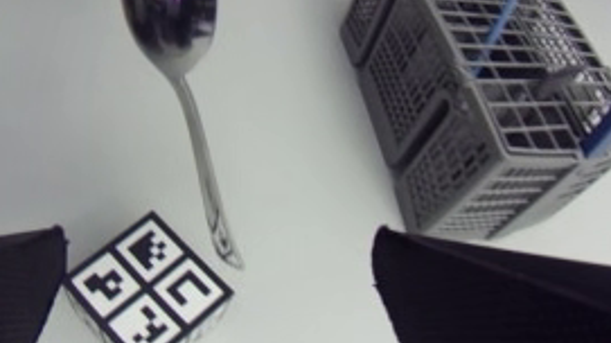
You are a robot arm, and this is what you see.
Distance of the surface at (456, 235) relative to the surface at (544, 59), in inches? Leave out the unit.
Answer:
5.3
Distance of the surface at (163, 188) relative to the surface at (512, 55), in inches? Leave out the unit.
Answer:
9.7
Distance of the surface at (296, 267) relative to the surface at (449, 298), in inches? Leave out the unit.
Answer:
9.8
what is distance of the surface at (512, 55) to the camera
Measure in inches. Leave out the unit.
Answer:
12.3
